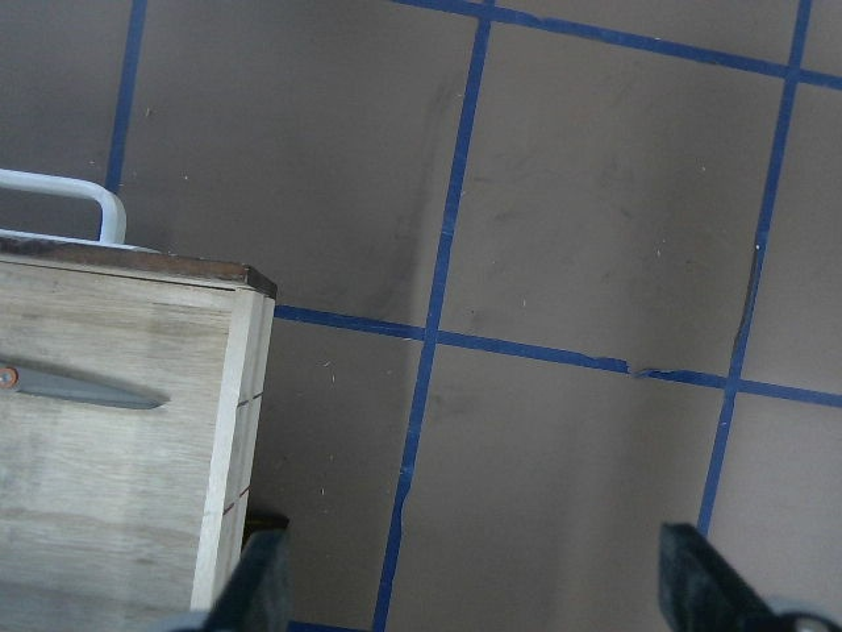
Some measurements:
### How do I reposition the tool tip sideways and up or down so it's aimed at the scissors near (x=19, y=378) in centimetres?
Left: 23.0 centimetres; up: 0.8 centimetres.

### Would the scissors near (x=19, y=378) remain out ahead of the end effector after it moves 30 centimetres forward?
No.

